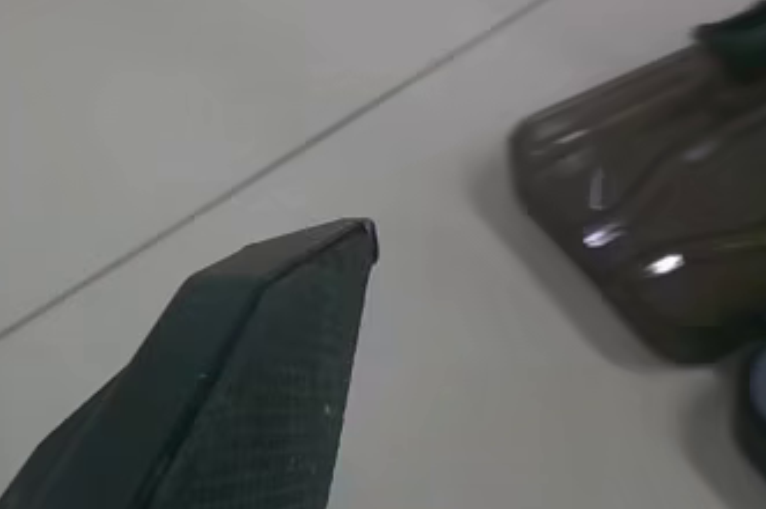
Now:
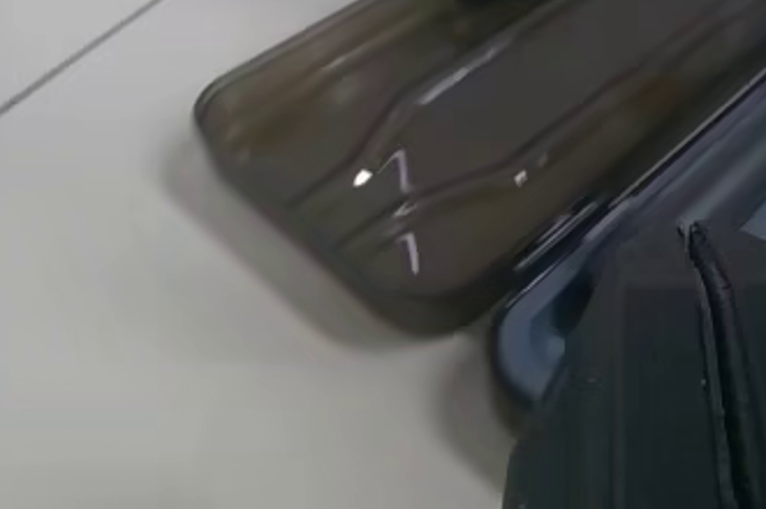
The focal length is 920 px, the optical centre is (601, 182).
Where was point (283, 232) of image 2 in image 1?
[565, 255]
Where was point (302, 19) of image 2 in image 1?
[591, 74]
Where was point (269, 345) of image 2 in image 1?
[548, 349]
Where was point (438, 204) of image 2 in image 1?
[700, 251]
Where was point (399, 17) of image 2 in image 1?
[679, 83]
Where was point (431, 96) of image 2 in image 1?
[697, 154]
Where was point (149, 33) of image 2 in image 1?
[465, 70]
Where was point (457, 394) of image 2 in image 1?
[703, 419]
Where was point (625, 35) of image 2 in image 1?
out of view
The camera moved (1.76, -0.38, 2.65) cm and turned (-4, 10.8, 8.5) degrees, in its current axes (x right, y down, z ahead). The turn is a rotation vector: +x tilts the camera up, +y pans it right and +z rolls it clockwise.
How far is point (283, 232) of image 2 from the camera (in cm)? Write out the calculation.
Match in image 1: (565, 255)
Lens distortion: small
Corrected for the turn = (565, 255) rotated by (4, -10.8, -8.5) degrees = (396, 209)
Parallax in x = 396 - 283 = 113 px
Pixels from centre = 396 - 601 = -205 px
Depth = (focal length * move right - pixels from centre * move ahead) / parallax = (920 * 1.76 - (-205) * 2.65) / 113 = (1619.2 - (-543.25)) / 113 = 2162.45 / 113 = 19.1 cm
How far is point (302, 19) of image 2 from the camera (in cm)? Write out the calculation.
Match in image 1: (591, 74)
Lens distortion: small
Corrected for the turn = (591, 74) rotated by (4, -10.8, -8.5) degrees = (393, 21)
Parallax in x = 393 - 302 = 91 px
Pixels from centre = 393 - 601 = -208 px
Depth = (focal length * move right - pixels from centre * move ahead) / parallax = (920 * 1.76 - (-208) * 2.65) / 91 = (1619.2 - (-551.2)) / 91 = 2170.4 / 91 = 23.9 cm
